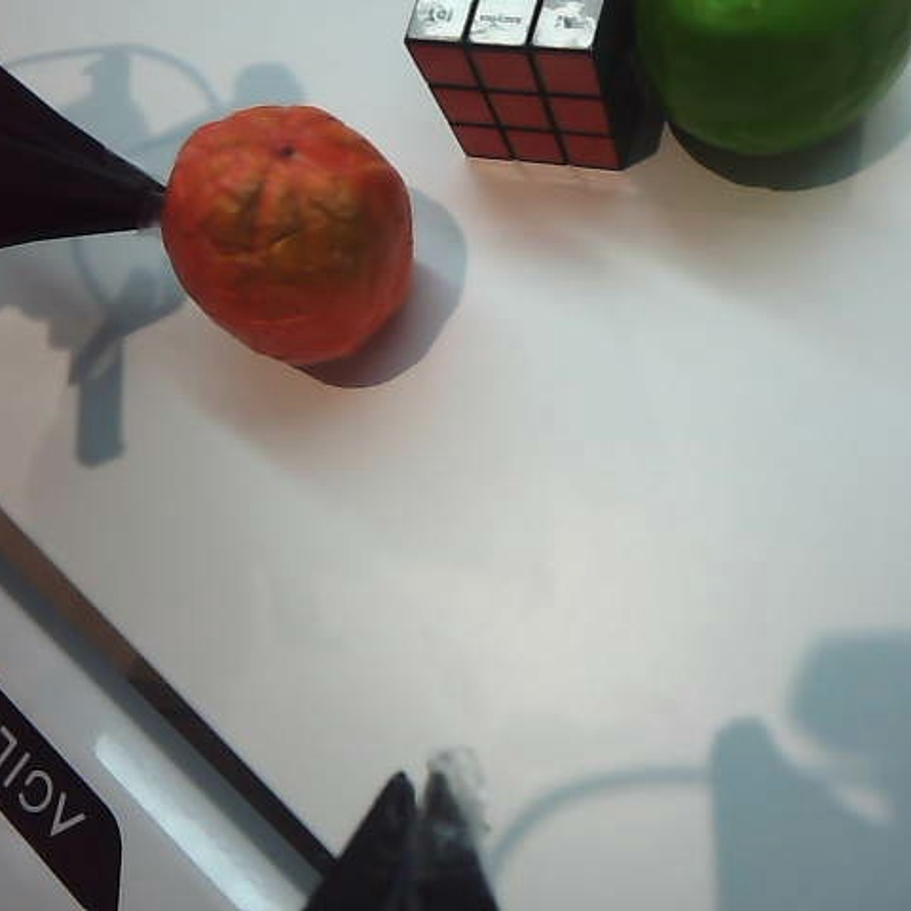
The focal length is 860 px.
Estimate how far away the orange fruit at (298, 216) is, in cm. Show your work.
Actual size ≈ 6.8 cm
Opposite edges: (218, 324), (360, 135)
Size in the image = √((360 - 218)² + (324 - 135)²) = 236 px
Distance = focal length × actual size / size in the image = 860 × 6.8 / 236 = 24.8 cm
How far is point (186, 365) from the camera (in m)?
0.312
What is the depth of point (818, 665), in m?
0.234
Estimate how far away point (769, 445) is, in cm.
25.1
